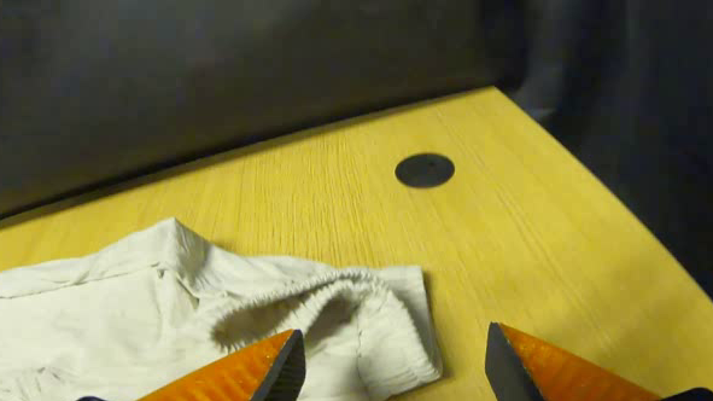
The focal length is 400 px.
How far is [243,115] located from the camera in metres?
0.41

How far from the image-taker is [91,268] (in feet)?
0.95

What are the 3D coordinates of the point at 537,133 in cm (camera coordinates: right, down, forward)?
(18.4, -7.6, 35.8)

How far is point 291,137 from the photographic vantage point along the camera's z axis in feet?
1.49

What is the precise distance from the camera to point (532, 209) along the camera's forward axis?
28.4 cm

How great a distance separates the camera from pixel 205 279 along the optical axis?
0.27 meters

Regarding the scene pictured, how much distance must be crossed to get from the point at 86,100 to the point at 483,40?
456 mm

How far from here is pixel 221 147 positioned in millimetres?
446

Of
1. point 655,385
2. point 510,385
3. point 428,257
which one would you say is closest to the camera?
point 510,385

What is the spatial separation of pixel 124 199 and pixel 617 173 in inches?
25.68

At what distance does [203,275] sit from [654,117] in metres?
0.51

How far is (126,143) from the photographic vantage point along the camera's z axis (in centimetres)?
39.1

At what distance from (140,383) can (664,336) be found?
13.05 inches

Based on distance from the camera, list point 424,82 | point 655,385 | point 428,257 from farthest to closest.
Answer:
1. point 424,82
2. point 428,257
3. point 655,385

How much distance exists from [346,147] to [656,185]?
408 mm

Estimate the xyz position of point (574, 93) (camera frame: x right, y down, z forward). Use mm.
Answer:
(281, -154, 424)

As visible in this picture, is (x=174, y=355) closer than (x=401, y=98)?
Yes

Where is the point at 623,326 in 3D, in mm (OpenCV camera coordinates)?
(164, 95, 189)

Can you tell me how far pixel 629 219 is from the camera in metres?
0.25

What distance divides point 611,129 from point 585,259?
0.29 meters

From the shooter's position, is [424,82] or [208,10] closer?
[208,10]

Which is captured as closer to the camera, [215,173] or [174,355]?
[174,355]

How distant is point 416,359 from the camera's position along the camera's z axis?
19.1 cm
